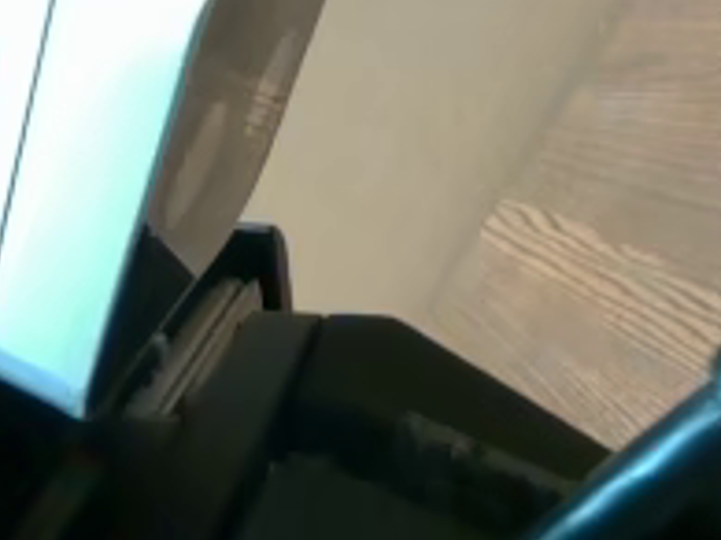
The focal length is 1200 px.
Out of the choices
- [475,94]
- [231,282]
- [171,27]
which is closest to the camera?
[171,27]

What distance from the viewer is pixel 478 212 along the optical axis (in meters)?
0.936

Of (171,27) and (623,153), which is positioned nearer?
(171,27)

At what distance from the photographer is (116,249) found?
8.2 cm

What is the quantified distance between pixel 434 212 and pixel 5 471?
0.820m

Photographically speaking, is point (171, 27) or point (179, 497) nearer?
point (171, 27)

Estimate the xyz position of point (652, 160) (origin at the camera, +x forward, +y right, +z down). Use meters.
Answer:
(0.736, 0.170, -0.063)

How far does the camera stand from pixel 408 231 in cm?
93.0

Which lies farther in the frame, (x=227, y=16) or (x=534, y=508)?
(x=534, y=508)

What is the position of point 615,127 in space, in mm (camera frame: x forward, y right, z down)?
(808, 163, -91)

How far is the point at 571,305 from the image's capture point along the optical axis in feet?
2.368

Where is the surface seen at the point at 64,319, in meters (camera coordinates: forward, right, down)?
(0.085, -0.021, 0.004)

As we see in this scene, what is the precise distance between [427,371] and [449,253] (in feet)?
2.639

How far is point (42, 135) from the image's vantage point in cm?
8.0

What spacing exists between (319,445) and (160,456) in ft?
0.056

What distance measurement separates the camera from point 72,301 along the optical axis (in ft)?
0.276

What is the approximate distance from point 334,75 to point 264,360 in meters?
0.785

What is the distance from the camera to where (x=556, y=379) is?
69.0 cm

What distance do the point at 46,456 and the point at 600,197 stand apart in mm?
673

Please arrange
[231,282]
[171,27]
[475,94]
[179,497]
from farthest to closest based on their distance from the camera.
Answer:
[475,94], [231,282], [179,497], [171,27]

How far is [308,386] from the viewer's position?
0.129m

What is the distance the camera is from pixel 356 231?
92.4 centimetres
